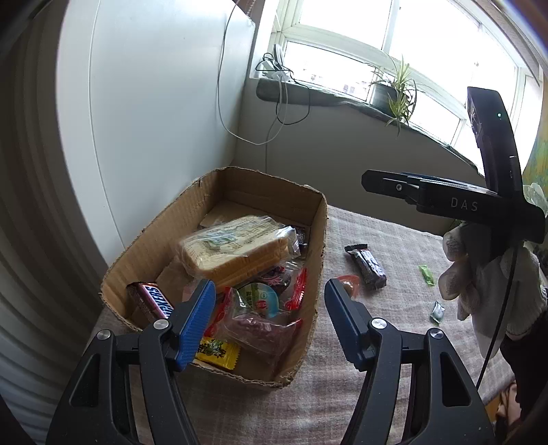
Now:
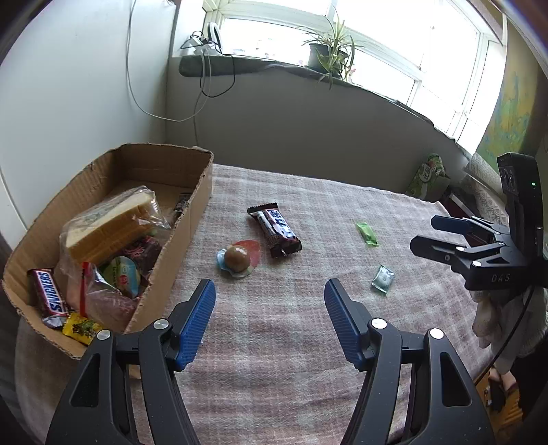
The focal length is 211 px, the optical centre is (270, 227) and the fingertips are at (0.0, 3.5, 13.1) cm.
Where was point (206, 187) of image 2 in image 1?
[322, 226]
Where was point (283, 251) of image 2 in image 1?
[375, 286]
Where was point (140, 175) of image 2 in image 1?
[240, 199]
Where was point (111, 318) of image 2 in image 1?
[261, 342]
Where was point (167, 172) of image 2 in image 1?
[273, 202]
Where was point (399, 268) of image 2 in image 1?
[448, 304]
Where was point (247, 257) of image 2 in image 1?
[353, 289]
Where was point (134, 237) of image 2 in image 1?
[268, 266]
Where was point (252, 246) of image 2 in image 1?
[354, 280]
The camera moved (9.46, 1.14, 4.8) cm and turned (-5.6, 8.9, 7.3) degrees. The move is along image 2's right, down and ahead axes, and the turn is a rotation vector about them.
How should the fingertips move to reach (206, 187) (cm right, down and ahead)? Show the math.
In image 1: (322, 226)
Lens distortion: small
Corrected for the turn = (322, 226) rotated by (5.6, -8.9, -7.3) degrees = (287, 201)
Parallax in x = 287 - 206 = 81 px
Pixels from centre = 287 - 270 = 17 px
Depth = (focal length * move right - pixels from centre * move ahead) / parallax = (211 * 9.46 - 17 * 4.8) / 81 = (1996.06 - 81.6) / 81 = 1914.46 / 81 = 23.6 cm
Right of the camera: about -7.5 cm
Down from the camera: about -4.7 cm
Offset = (right, down, depth) - fingertips = (-7.5, -4.7, 23.6) - (0.0, 3.5, 13.1) = (-7.5, -8.2, 10.5) cm
Between the fingers? no
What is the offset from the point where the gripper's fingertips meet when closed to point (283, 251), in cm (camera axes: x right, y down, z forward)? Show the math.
In image 1: (375, 286)
Lens distortion: too large to triangulate
Estimated depth: about 22.9 cm
Right of the camera = (x - centre x) * depth / focal length = (283 - 270) * 22.9 / 211 = 1.4 cm
Down from the camera = (y - centre y) * depth / focal length = (251 - 227) * 22.9 / 211 = 2.6 cm
Offset = (right, down, depth) - fingertips = (1.4, 2.6, 22.9) - (0.0, 3.5, 13.1) = (1.4, -0.9, 9.8) cm
Between the fingers? no
